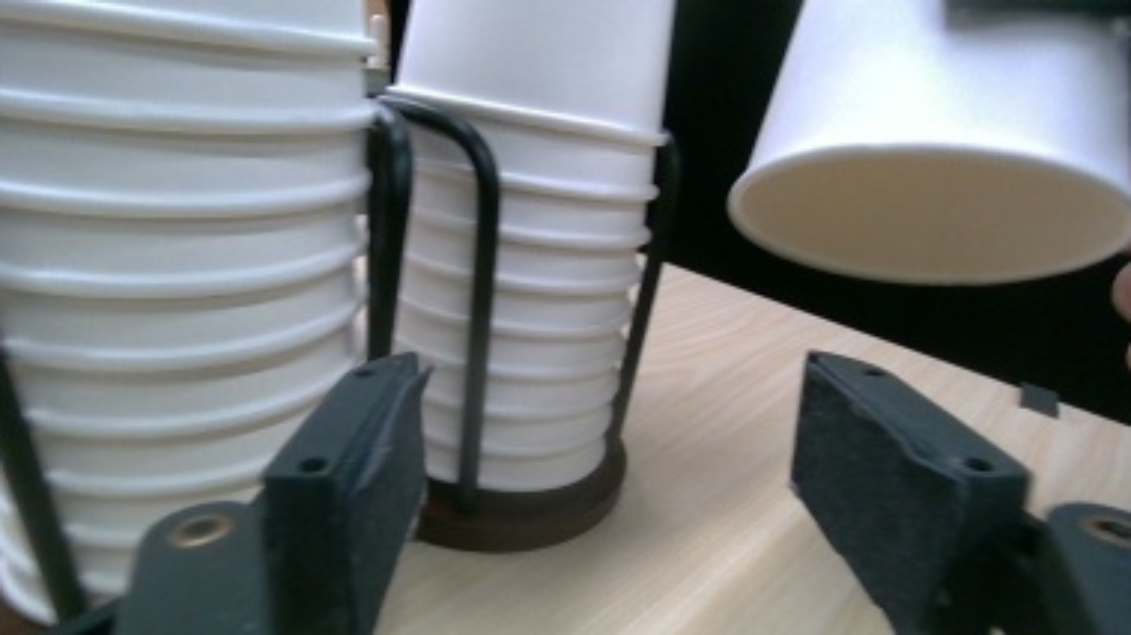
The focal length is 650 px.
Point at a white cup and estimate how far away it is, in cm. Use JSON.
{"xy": [565, 58], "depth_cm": 16.7}
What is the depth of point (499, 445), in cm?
20.1
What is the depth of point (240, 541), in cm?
6.7
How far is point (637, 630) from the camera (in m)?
0.188
